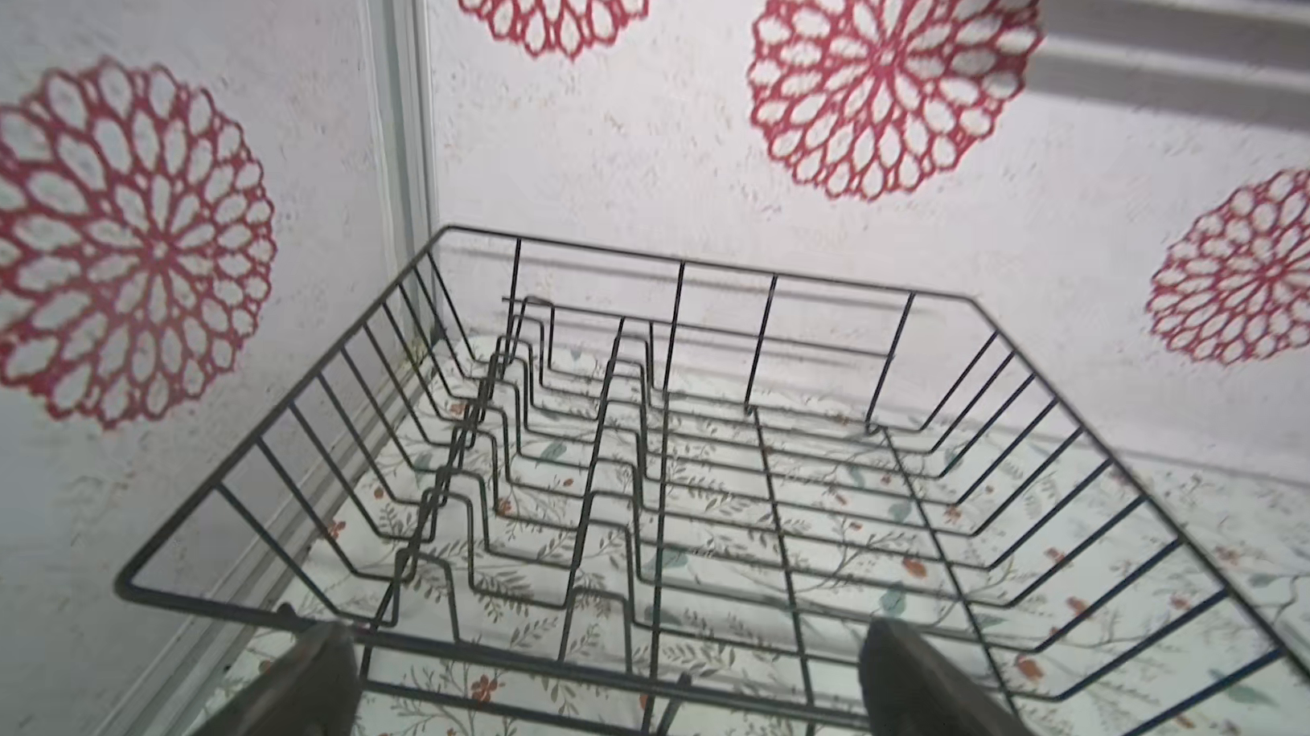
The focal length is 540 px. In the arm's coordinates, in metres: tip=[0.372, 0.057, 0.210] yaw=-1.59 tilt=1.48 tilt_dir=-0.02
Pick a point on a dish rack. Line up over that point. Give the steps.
Dish rack: pixel (611, 476)
Where the gripper would land: below the picture
Gap right in the picture ≈ 0.016 m
Gap up in the picture ≈ 0.245 m
Picture right, in the arm's axes = (cos(yaw), sin(yaw)) = (cos(-1.59), sin(-1.59)) = (-0.019, -1.000)
Picture up, in the arm's axes = (-sin(yaw), cos(yaw)) = (1.000, -0.019)
Move = gap right * picture right + gap up * picture up = 0.016 * (-0.019, -1.000) + 0.245 * (1.000, -0.019) = (0.245, -0.021) m
Goal = tip + move = (0.372, 0.057) + (0.245, -0.021) = (0.617, 0.036) m
Distance to move = sqrt(0.245^2 + (-0.021)^2) = 0.246 m
Lined up before moving (within 0.02 m)? 0.246 >= 0.02, so no
